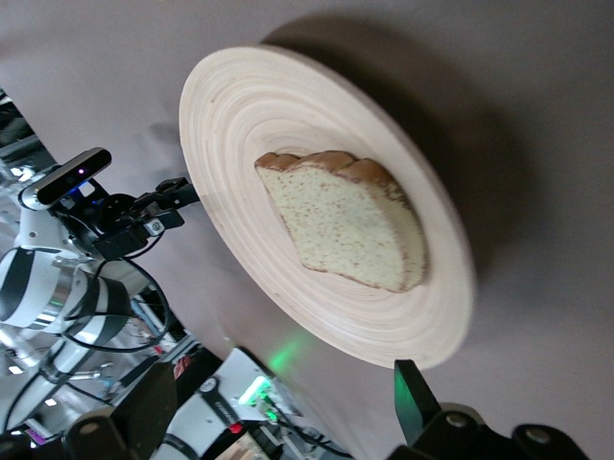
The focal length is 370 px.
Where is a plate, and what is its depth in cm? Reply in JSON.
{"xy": [254, 101], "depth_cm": 27.1}
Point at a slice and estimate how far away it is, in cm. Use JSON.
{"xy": [348, 216], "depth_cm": 24.9}
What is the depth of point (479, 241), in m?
0.245
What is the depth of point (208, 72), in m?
0.268
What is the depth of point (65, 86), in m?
0.682
